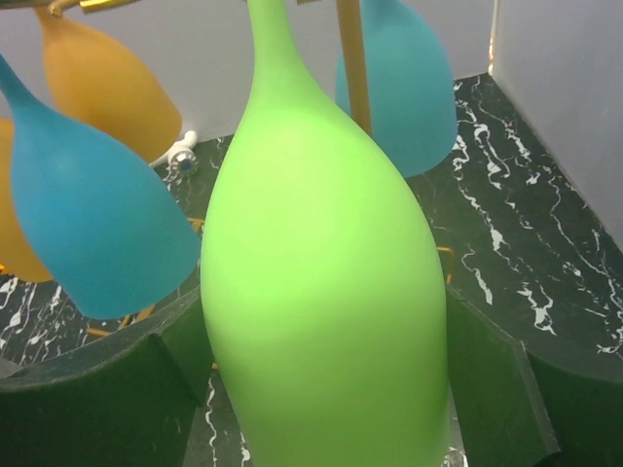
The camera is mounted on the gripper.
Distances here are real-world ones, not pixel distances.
The direct distance between pixel <495, 274> and pixel <290, 123> works out to 15.1 inches.
Pixel <495, 274> sits 16.7 inches from the camera.
Measured from the camera, pixel <417, 44> is 9.6 inches away.
